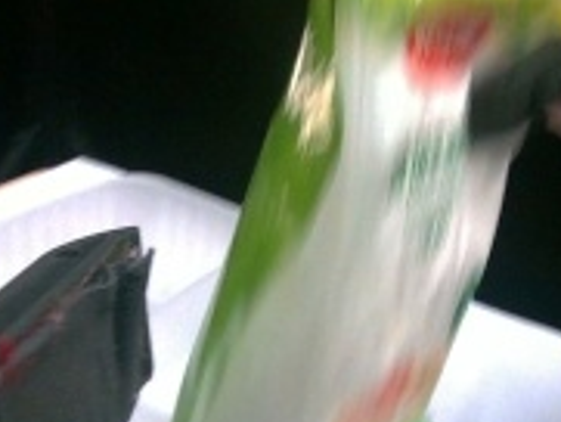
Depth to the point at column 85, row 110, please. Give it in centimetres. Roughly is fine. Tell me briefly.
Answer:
The camera sees the point at column 85, row 110 at a depth of 131 centimetres.
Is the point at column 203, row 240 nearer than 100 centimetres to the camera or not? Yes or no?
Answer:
Yes
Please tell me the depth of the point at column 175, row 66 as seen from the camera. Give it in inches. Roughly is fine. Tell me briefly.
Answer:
The point at column 175, row 66 has a depth from the camera of 46 inches.
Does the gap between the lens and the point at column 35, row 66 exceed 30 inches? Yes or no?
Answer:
Yes
